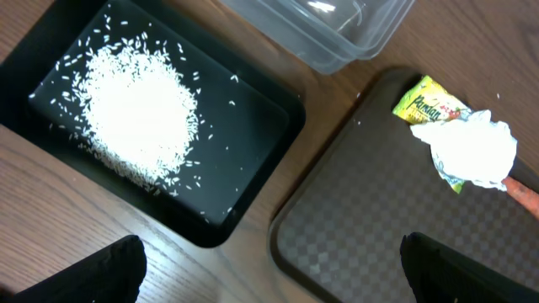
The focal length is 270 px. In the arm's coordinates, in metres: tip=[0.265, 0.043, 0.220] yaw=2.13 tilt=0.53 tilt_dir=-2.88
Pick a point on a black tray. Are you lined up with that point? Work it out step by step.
Black tray: pixel (255, 126)
Spot straight below the gripper: (238, 189)
Gap right in the image ~ 0.019 m
Gap up in the image ~ 0.074 m
Image right, in the arm's axes = (cos(yaw), sin(yaw)) = (cos(2.13), sin(2.13)) = (-0.531, 0.848)
Image up, in the arm's axes = (-sin(yaw), cos(yaw)) = (-0.848, -0.531)
Move = gap right * image right + gap up * image up = 0.019 * (-0.531, 0.848) + 0.074 * (-0.848, -0.531) = (-0.073, -0.023) m
Target = tip + move = (0.265, 0.043) + (-0.073, -0.023) = (0.192, 0.020) m
Length of the move = sqrt((-0.073)**2 + (-0.023)**2) = 0.077 m
Lined up (within 0.02 m)? 0.077 >= 0.02, so no
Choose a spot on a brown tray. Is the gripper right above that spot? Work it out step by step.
Brown tray: pixel (373, 196)
Spot straight below the gripper: (238, 189)
Gap right in the image ~ 0.167 m
Gap up in the image ~ -0.009 m
Image right, in the arm's axes = (cos(yaw), sin(yaw)) = (cos(2.13), sin(2.13)) = (-0.531, 0.848)
Image up, in the arm's axes = (-sin(yaw), cos(yaw)) = (-0.848, -0.531)
Move = gap right * image right + gap up * image up = 0.167 * (-0.531, 0.848) + (-0.009) * (-0.848, -0.531) = (-0.081, 0.146) m
Target = tip + move = (0.265, 0.043) + (-0.081, 0.146) = (0.184, 0.189) m
Length of the move = sqrt((-0.081)**2 + 0.146**2) = 0.167 m
Lined up (within 0.02 m)? 0.167 >= 0.02, so no
